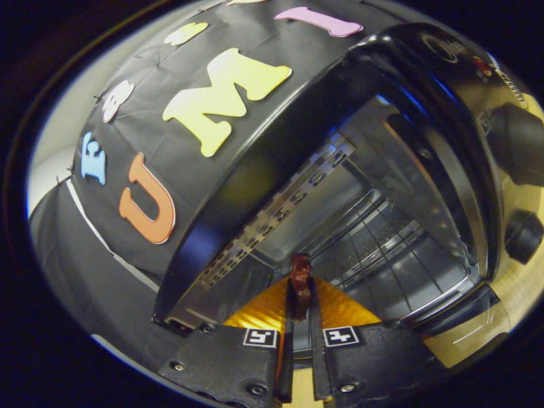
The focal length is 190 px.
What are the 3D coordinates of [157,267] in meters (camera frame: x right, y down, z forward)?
(-0.486, 0.286, 0.604)

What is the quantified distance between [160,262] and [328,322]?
73.5 cm

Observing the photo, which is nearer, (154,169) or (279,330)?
(279,330)

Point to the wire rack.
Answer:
(386, 243)

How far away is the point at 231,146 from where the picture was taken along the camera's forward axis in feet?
1.452

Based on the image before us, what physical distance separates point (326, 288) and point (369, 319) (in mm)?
45

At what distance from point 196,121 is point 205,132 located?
0.055 meters

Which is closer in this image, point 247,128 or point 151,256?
point 247,128

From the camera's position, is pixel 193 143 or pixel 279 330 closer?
pixel 279 330

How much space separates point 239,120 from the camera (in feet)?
1.380

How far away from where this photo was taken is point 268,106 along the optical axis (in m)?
0.397

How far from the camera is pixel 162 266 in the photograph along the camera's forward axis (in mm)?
596

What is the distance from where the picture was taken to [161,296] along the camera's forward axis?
4.98 inches

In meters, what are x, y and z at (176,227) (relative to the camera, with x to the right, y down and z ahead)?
(-0.312, 0.083, 0.531)

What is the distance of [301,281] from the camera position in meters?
0.115

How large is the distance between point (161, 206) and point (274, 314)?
0.572 m

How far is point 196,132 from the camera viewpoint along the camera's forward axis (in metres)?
0.449

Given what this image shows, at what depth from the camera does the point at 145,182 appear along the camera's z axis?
1.659ft
